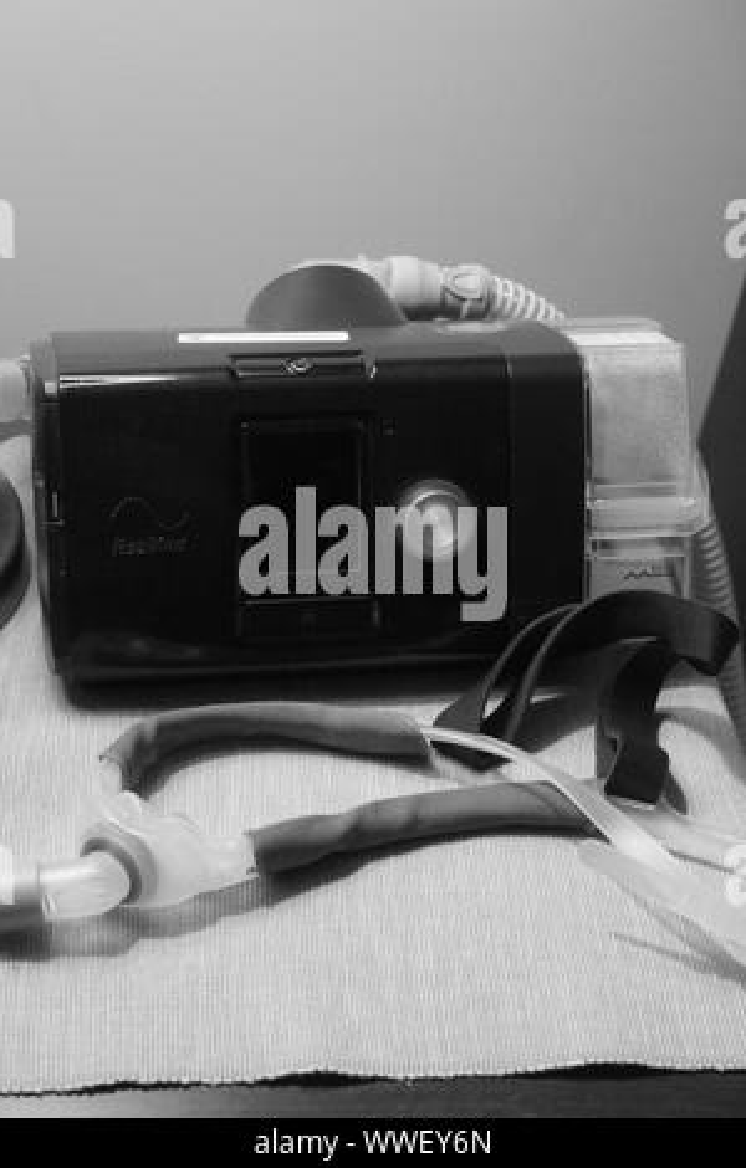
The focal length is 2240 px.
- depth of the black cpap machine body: 84.3cm.
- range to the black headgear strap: 82.5cm.
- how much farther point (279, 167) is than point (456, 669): 24.6cm.
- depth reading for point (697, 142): 114.9cm.
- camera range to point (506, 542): 85.6cm.
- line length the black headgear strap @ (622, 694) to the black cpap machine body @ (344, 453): 13.8cm.
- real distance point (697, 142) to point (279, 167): 21.5cm.
